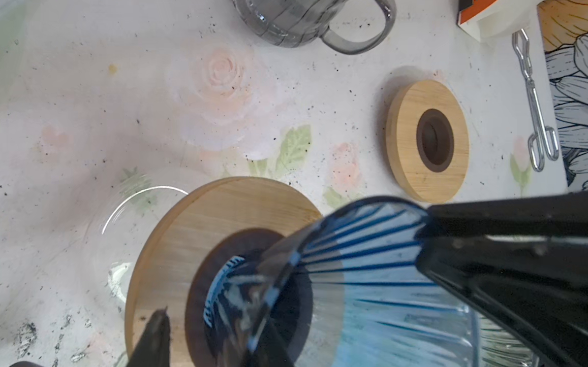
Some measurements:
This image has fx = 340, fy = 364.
(1) Would point (412, 3) be more than 30 in from the camera in this shot? Reply YES or NO.
Solution: NO.
(2) Of the two, point (64, 141) and point (219, 192), which is closest to the camera?
Solution: It looks like point (219, 192) is nearer.
(3) Compute the depth of point (434, 49) in camera coordinates. (in inches)
Solution: Somewhere near 17.5 in.
(4) How far back from the lens is point (175, 215)? (in inches)
Solution: Roughly 4.9 in from the viewpoint.
